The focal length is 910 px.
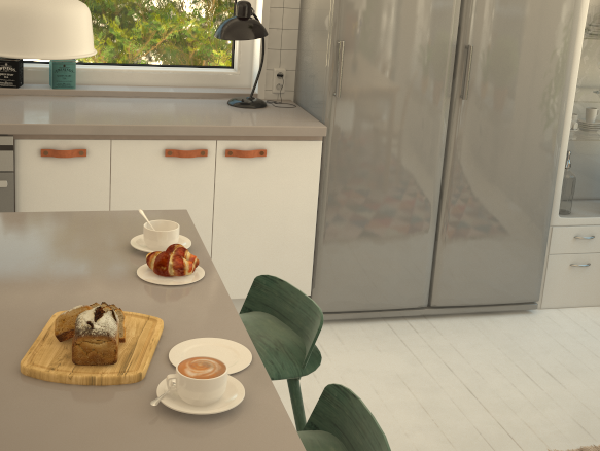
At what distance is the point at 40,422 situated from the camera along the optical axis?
1.59 meters

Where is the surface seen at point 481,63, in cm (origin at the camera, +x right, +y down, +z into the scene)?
(79, -70, 392)

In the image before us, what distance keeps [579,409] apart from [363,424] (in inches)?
75.5

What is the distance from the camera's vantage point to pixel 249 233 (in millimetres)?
3848

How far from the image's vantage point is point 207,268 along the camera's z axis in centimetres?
233

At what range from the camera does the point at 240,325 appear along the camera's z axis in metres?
2.01

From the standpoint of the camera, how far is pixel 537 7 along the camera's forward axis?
3909mm

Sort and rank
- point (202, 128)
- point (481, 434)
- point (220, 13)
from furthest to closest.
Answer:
point (220, 13)
point (202, 128)
point (481, 434)

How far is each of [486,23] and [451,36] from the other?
0.55ft

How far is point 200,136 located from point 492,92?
131 centimetres

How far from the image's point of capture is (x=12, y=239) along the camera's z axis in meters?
2.43

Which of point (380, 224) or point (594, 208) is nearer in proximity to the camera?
point (380, 224)

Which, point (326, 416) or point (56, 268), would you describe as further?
point (56, 268)

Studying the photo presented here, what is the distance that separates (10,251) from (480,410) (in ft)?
6.37

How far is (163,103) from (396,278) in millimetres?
1306

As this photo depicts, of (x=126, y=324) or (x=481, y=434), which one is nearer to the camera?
(x=126, y=324)

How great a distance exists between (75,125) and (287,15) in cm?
120

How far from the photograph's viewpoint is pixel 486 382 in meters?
3.73

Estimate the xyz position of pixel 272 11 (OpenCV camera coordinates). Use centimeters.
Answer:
(-13, -98, 413)

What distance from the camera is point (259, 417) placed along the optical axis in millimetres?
1653

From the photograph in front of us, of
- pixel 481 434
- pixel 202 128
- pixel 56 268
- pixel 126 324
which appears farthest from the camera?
pixel 202 128

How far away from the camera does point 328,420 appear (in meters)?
2.04

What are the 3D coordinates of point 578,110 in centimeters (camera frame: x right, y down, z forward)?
(129, -53, 420)
